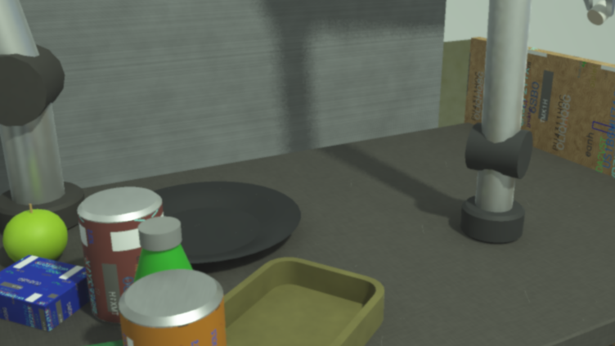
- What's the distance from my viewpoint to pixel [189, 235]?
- Roughly 0.756 metres
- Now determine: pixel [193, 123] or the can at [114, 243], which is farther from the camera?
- Pixel [193, 123]
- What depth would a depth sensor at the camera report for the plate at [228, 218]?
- Roughly 0.798 metres
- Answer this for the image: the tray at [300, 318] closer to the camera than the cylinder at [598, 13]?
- Yes
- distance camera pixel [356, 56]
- Roughly 1.174 metres
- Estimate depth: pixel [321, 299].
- Roughly 0.624 metres
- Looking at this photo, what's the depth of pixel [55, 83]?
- Roughly 0.743 metres
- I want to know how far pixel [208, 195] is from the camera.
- Roughly 0.848 metres
